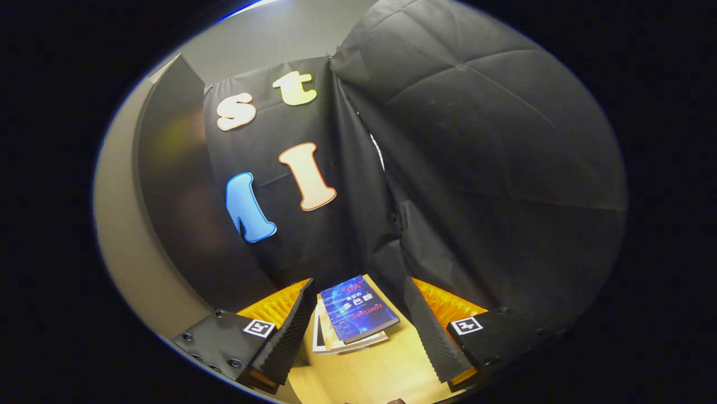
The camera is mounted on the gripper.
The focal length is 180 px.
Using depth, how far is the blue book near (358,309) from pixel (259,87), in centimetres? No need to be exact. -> I get 114 centimetres.
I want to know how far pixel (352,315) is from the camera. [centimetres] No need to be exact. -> Its depth is about 43 centimetres.
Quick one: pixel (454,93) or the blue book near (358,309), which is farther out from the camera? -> The blue book near (358,309) lies farther out.
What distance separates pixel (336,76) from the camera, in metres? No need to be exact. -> The depth is 0.72 metres.
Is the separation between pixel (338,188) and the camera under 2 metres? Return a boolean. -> true
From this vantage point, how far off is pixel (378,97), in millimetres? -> About 551 millimetres.
